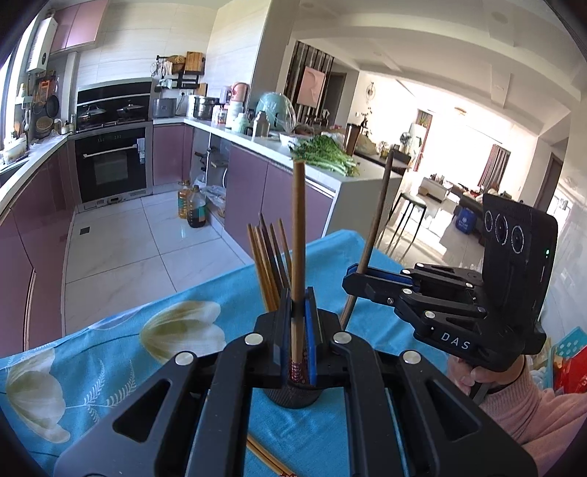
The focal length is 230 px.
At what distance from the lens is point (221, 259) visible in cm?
147.5

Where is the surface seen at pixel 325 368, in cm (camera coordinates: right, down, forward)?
(1.0, 4.5, 6.8)

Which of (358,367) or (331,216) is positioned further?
(331,216)

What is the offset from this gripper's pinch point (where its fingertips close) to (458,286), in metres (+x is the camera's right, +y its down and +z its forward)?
(0.137, 0.006, 0.021)

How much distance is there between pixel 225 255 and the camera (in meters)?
1.523

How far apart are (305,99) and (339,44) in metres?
1.174

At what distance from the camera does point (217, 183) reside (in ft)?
5.399

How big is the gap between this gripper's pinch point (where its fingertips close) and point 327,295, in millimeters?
288

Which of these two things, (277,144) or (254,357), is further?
(277,144)

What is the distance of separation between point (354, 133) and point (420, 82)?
11.540ft

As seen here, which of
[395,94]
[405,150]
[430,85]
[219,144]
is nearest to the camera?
[219,144]

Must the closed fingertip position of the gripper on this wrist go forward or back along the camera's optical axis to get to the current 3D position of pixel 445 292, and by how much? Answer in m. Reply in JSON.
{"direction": "forward", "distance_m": 0.027}

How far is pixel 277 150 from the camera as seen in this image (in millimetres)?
974

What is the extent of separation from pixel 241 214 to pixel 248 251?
23.1cm

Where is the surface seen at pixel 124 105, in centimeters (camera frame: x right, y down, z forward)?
(-168.1, -129.1, 144.3)

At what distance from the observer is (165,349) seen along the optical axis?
24.1 cm

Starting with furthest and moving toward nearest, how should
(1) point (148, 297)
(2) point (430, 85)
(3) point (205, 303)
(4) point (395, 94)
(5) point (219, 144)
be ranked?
1. (4) point (395, 94)
2. (2) point (430, 85)
3. (5) point (219, 144)
4. (1) point (148, 297)
5. (3) point (205, 303)

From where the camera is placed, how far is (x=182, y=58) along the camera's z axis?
1686 millimetres

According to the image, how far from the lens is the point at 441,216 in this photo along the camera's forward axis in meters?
3.713

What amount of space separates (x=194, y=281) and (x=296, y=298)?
1.317 meters

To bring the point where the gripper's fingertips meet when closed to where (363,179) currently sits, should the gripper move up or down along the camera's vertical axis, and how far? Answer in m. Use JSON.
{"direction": "up", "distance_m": 0.261}

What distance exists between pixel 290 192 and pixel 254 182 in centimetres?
29.3

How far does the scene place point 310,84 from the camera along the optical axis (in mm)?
3103

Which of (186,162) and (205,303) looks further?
(186,162)

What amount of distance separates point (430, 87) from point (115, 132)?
480.1 cm

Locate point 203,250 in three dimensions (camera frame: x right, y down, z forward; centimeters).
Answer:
(-65.8, 9.4, 151.0)

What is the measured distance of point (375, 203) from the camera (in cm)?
102.1
